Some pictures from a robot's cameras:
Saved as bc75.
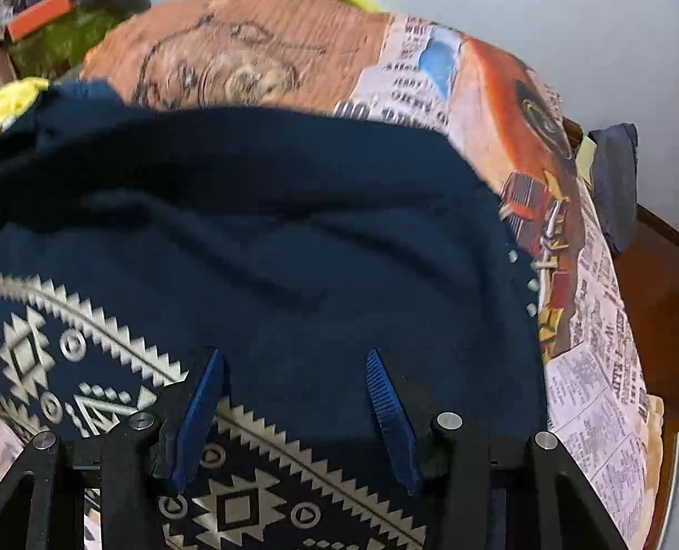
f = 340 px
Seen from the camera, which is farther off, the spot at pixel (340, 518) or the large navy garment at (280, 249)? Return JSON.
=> {"result": "large navy garment at (280, 249)"}
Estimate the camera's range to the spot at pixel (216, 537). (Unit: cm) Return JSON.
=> {"result_cm": 10}
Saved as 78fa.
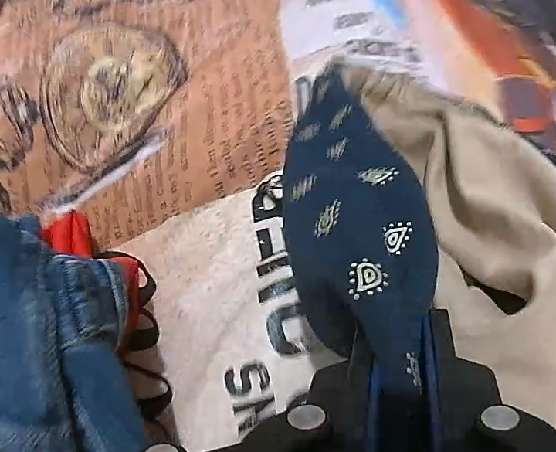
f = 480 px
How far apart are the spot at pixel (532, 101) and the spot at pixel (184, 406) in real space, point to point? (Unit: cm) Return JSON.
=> {"result_cm": 37}
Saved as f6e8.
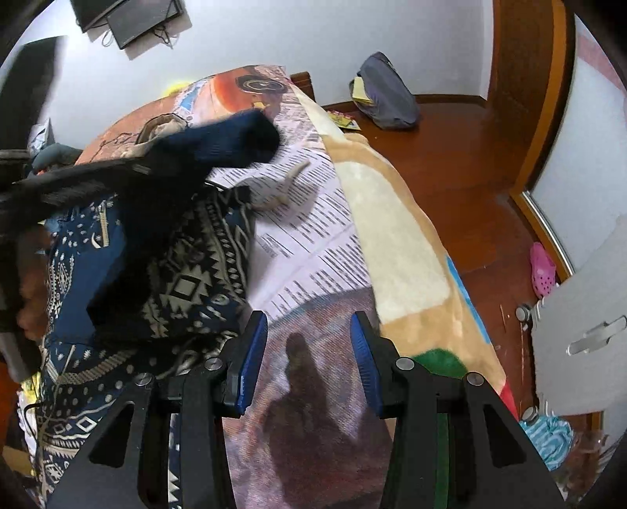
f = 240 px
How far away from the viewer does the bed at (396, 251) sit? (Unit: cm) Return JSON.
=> {"result_cm": 19}
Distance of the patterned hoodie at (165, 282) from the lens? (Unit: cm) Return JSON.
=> {"result_cm": 16}
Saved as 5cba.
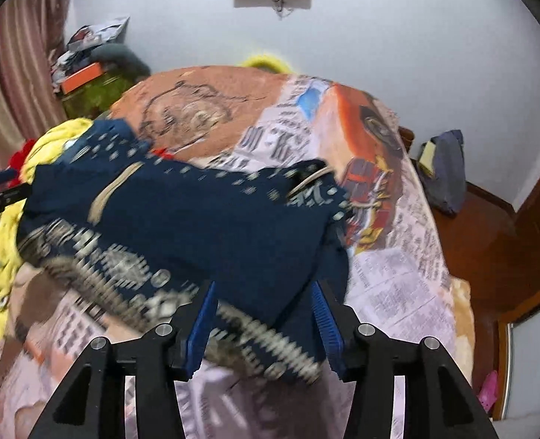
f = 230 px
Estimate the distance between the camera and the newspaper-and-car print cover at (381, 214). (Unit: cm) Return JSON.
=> {"result_cm": 33}
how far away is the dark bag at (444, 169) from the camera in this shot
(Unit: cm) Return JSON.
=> {"result_cm": 96}
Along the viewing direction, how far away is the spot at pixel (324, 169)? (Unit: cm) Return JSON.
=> {"result_cm": 27}
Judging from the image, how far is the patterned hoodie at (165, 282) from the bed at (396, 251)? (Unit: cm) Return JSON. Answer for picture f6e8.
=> {"result_cm": 18}
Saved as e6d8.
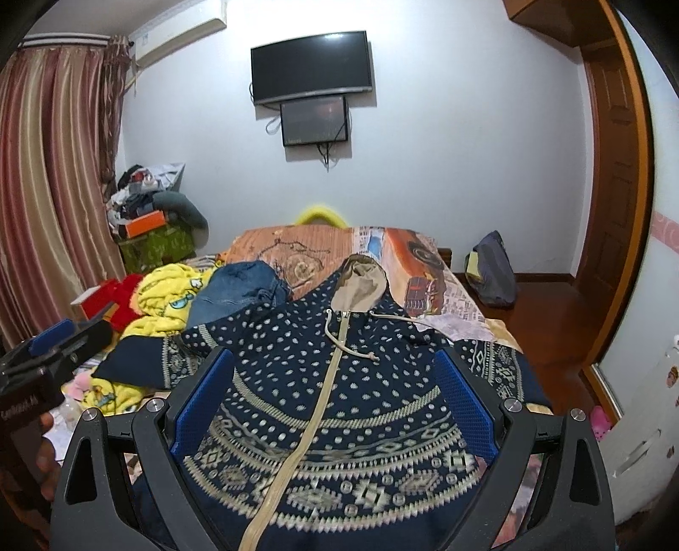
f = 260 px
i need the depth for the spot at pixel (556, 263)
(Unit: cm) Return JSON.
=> {"result_cm": 151}
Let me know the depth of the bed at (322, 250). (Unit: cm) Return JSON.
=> {"result_cm": 90}
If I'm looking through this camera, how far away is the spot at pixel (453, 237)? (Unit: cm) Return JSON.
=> {"result_cm": 159}
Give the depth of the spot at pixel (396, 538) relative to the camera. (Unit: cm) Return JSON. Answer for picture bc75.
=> {"result_cm": 11}
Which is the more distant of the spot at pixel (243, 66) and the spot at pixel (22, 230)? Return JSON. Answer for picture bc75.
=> {"result": "spot at pixel (243, 66)"}
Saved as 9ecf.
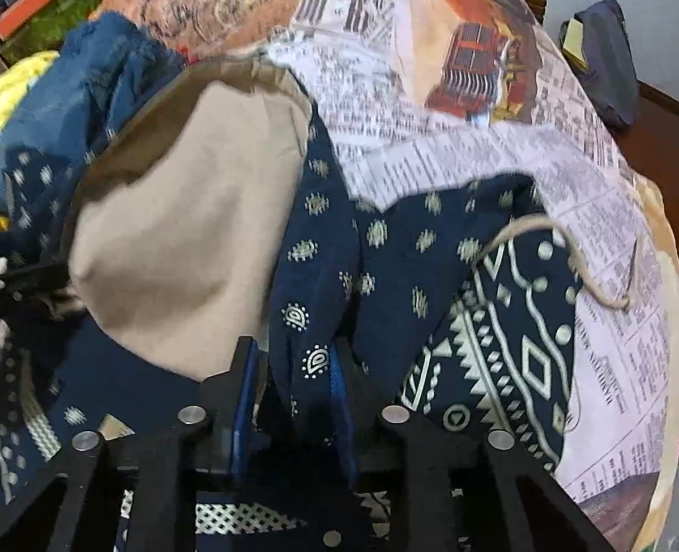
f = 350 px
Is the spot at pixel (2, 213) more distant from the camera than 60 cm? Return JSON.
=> {"result": false}
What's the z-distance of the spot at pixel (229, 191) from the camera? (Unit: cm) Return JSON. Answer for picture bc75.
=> {"result_cm": 16}
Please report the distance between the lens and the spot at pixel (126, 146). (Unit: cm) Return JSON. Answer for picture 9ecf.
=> {"result_cm": 18}
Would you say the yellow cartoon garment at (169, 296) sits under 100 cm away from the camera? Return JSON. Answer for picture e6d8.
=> {"result": true}
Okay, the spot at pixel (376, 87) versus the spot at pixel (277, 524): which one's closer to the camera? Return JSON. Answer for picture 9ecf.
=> {"result": "spot at pixel (277, 524)"}
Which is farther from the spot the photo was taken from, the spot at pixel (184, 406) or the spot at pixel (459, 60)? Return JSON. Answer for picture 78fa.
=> {"result": "spot at pixel (459, 60)"}
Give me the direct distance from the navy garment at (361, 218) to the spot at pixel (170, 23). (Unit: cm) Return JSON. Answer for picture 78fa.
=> {"result_cm": 32}
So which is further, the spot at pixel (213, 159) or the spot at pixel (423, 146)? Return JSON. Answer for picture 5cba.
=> {"result": "spot at pixel (423, 146)"}
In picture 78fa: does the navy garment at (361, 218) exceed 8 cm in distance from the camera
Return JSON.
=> {"result": true}
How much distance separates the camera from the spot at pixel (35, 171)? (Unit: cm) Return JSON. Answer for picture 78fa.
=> {"result_cm": 33}
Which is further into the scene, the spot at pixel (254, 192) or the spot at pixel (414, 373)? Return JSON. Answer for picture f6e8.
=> {"result": "spot at pixel (254, 192)"}
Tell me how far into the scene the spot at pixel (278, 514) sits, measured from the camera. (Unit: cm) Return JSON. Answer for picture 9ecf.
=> {"result_cm": 12}
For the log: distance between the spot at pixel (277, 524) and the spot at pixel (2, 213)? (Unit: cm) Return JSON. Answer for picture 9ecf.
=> {"result_cm": 41}
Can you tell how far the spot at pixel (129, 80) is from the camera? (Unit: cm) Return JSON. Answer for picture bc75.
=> {"result_cm": 33}
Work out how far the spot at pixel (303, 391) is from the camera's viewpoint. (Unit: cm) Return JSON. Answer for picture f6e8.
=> {"result_cm": 13}
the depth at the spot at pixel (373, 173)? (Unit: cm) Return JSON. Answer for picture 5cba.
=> {"result_cm": 39}
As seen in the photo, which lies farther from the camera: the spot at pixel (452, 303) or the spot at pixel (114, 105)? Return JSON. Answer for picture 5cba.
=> {"result": "spot at pixel (114, 105)"}
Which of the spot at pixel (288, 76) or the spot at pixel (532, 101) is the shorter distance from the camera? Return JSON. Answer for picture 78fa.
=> {"result": "spot at pixel (288, 76)"}
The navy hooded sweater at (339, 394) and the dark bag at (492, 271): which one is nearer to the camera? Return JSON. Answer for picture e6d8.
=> {"result": "navy hooded sweater"}
